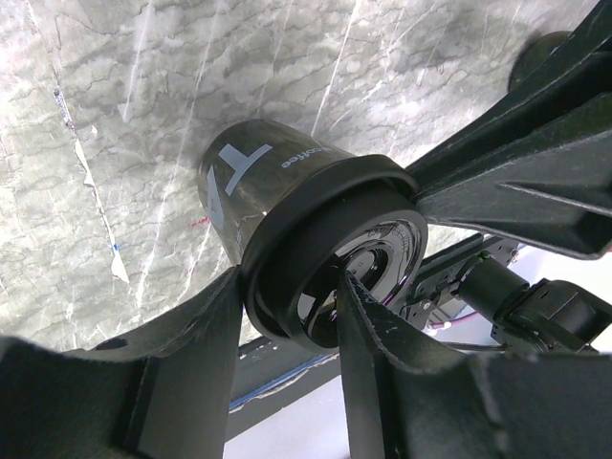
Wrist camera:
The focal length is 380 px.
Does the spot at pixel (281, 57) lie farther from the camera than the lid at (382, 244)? yes
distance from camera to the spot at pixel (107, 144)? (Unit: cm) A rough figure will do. 17 centimeters.
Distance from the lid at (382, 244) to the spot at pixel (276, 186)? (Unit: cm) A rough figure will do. Estimated: 5 centimeters.
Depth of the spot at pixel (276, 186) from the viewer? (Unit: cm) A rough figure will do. The camera is 14 centimeters from the spot at pixel (276, 186).
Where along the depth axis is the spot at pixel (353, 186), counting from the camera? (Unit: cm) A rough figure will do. The depth is 13 centimeters.
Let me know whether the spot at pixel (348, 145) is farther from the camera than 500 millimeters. no
